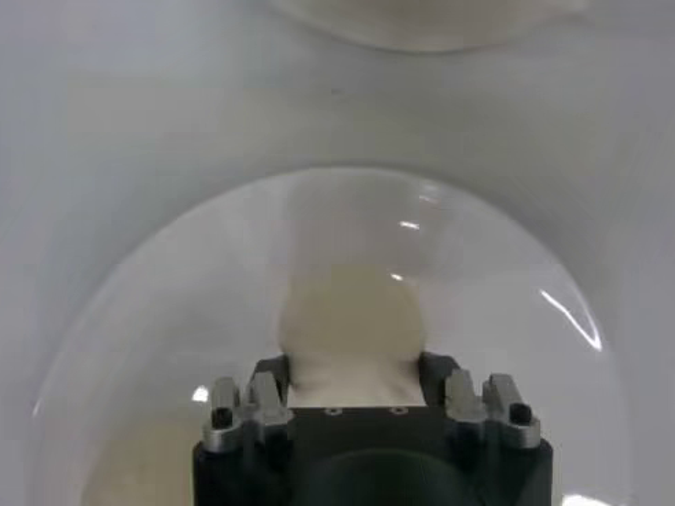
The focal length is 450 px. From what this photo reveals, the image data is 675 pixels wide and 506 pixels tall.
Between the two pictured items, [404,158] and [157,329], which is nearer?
[157,329]

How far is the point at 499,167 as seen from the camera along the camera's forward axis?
0.27 meters

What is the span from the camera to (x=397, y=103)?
259 mm

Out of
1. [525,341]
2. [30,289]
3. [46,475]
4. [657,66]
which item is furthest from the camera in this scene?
[657,66]

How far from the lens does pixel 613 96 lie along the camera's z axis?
0.907 feet

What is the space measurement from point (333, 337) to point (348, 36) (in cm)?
16.6

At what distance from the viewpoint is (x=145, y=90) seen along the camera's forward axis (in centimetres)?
24.0

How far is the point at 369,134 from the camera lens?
0.26 meters

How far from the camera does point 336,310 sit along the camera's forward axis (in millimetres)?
245

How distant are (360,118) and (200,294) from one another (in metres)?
0.13

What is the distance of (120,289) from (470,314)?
0.600ft

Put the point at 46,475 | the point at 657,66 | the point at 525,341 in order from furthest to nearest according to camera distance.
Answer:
the point at 657,66
the point at 525,341
the point at 46,475

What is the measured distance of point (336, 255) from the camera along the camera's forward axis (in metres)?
0.24

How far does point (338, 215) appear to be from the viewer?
233 millimetres

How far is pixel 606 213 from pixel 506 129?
81 millimetres

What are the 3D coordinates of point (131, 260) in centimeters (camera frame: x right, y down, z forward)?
(-9.7, 0.4, 21.2)

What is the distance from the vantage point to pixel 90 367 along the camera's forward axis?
213 mm

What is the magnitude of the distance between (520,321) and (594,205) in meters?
0.09

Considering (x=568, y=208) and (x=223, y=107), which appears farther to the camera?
(x=568, y=208)

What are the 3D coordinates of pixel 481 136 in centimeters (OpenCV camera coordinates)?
(8.4, -6.7, 26.5)

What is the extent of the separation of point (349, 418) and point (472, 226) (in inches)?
5.12

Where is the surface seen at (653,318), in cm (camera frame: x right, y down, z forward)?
(19.5, 4.0, 27.8)
